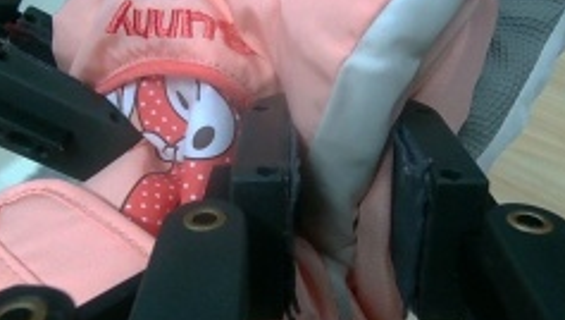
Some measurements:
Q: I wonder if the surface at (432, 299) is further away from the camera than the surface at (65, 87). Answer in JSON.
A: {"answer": false}
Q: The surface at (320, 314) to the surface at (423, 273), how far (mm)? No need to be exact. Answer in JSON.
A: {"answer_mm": 23}
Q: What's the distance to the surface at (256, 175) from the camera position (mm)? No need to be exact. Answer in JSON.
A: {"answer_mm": 76}
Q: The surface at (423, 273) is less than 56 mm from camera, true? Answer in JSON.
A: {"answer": false}
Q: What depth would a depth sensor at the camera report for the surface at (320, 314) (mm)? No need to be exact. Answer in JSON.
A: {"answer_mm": 95}
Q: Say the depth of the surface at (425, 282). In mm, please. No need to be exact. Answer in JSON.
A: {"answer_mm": 81}
